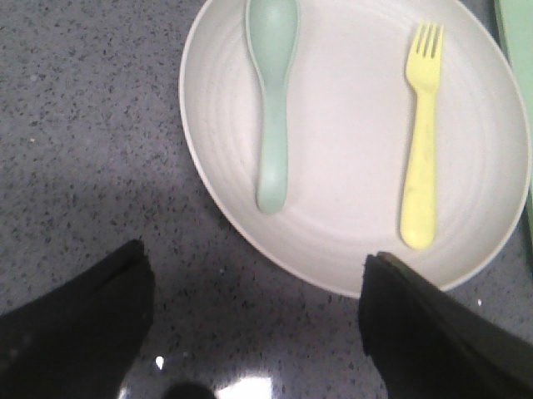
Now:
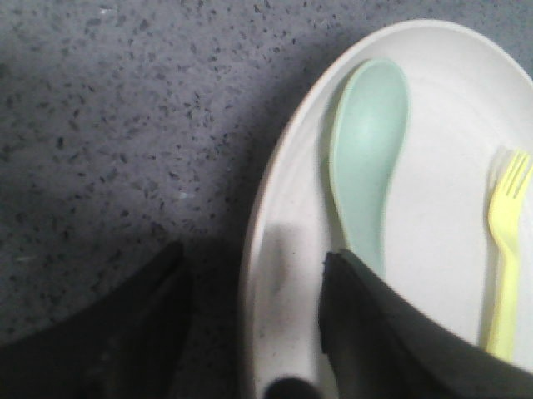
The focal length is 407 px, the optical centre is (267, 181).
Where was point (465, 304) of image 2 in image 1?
[392, 130]
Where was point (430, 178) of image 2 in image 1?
[344, 48]
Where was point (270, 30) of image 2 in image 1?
out of view
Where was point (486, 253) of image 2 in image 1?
[411, 96]
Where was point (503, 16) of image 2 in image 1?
out of view
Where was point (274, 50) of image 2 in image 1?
out of view
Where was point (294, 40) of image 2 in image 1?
out of view
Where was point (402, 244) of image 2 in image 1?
[323, 90]
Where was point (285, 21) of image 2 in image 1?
out of view
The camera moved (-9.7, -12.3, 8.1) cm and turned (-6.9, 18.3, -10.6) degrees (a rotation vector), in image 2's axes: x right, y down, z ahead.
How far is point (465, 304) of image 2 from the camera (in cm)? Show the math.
Same point in image 1: (392, 130)
Lens distortion: small
Corrected for the turn = (392, 130) rotated by (6.9, -18.3, 10.6) degrees = (271, 94)
Shift in y = 94 − 304 = -210 px
Pixels from centre = 94 − 181 = -87 px
Depth = (focal length × move down − pixels from centre × move ahead) ÷ shift = (407 × (-12.3) − (-87) × 8.1) ÷ (-210) = (-5006.1 − (-704.7)) ÷ (-210) = -4301.4 ÷ (-210) = 20.5 cm
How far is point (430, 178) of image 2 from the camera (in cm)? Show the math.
Same point in image 1: (344, 48)
Lens distortion: small
Corrected for the turn = (344, 48) rotated by (6.9, -18.3, 10.6) degrees = (242, -1)
Shift in x = 242 − 430 = -188 px
Pixels from centre = 242 − 267 = -25 px
Depth = (focal length × move right − pixels from centre × move ahead) ÷ shift = (407 × (-9.7) − (-25) × 8.1) ÷ (-188) = (-3947.9 − (-202.5)) ÷ (-188) = -3745.4 ÷ (-188) = 19.9 cm
